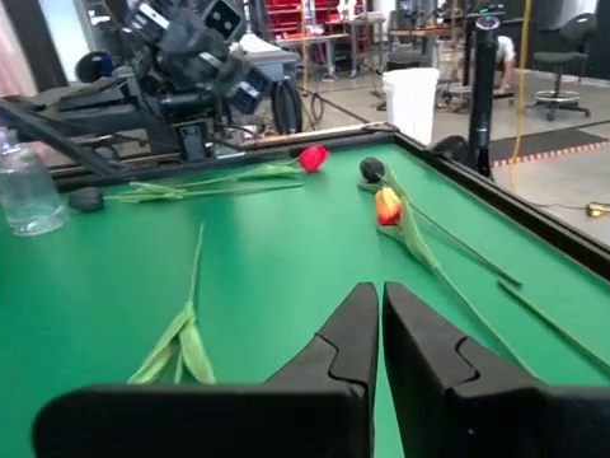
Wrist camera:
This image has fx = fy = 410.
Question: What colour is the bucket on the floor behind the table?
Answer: The bucket is white.

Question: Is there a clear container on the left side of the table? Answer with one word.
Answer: Yes

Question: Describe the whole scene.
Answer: Several artificial-looking tulips and loose stems lie on a green tabletop with a dark frame, with a clear container at the left and black gripper fingers in the foreground. Another robot arm stands at the far side of the table. Behind it is a workshop-like room with a white bucket, chairs and work tables.

Question: Distance, the dark tulip near column 371, row 171 to the surface at column 250, row 181? Use a full sentence.
Answer: The dark tulip near column 371, row 171 and the surface at column 250, row 181 sit about 20.1 centimeters from each other.

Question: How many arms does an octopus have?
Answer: An octopus has eight arms.

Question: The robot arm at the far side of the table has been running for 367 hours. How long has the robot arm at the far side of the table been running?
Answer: 367 hours

